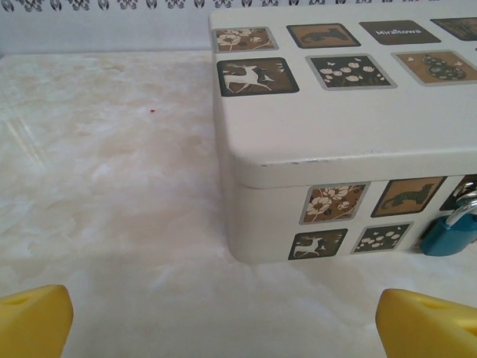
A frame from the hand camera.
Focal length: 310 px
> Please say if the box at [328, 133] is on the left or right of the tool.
right
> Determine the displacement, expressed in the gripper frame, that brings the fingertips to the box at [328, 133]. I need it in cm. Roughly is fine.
4 cm to the right, 4 cm up and 6 cm forward
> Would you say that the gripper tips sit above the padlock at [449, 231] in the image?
nope
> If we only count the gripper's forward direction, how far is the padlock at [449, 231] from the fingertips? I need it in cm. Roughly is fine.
7 cm
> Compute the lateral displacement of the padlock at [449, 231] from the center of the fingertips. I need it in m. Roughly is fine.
0.12 m to the right
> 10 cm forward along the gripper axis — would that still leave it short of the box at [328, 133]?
nope
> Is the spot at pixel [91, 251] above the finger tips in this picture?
yep
